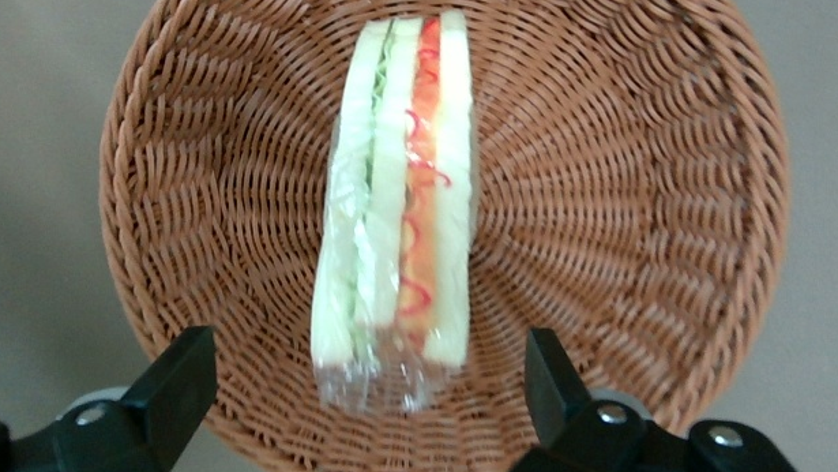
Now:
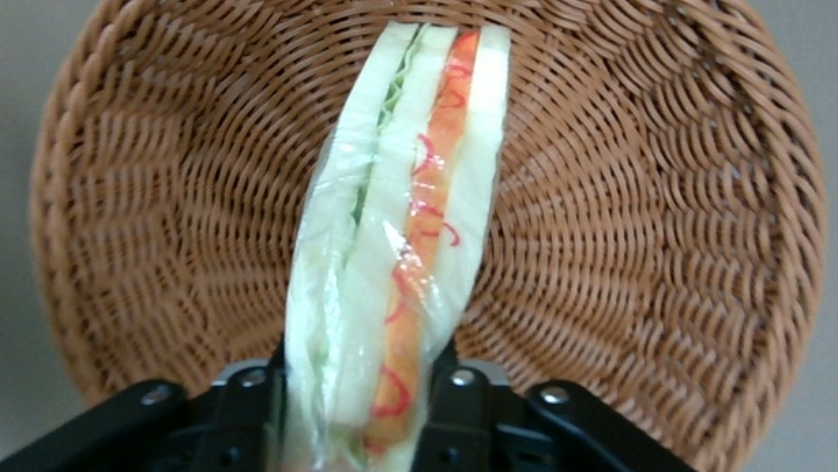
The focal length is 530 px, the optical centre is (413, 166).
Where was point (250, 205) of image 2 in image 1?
[283, 201]
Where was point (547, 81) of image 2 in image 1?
[515, 37]
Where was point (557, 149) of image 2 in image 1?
[540, 96]
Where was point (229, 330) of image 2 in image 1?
[288, 317]
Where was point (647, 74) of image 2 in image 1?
[600, 11]
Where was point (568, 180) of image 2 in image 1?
[554, 120]
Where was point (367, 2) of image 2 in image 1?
[348, 5]
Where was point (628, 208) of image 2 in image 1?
[612, 133]
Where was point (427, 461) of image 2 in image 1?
on the gripper
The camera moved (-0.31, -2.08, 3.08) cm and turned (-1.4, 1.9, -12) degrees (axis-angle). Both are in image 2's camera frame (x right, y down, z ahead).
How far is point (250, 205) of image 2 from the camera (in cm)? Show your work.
Match in image 1: (283, 201)
Lens distortion: small
With the camera's turn undone = (283, 201) rotated by (1.4, -1.9, 12) degrees = (261, 159)
Shift in y = 159 - 205 = -46 px
Pixels from centre = 159 - 166 = -7 px
Depth = (focal length * move down - pixels from centre * move ahead) / shift = (530 * (-2.08) - (-7) * 3.08) / (-46) = (-1102.4 - (-21.56)) / (-46) = -1080.84 / (-46) = 23.5 cm
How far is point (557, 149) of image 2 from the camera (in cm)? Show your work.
Match in image 1: (540, 96)
Lens distortion: small
With the camera's turn undone = (540, 96) rotated by (1.4, -1.9, 12) degrees = (535, 109)
Shift in y = 109 - 149 = -40 px
Pixels from centre = 109 - 166 = -57 px
Depth = (focal length * move down - pixels from centre * move ahead) / shift = (530 * (-2.08) - (-57) * 3.08) / (-40) = (-1102.4 - (-175.56)) / (-40) = -926.84 / (-40) = 23.2 cm
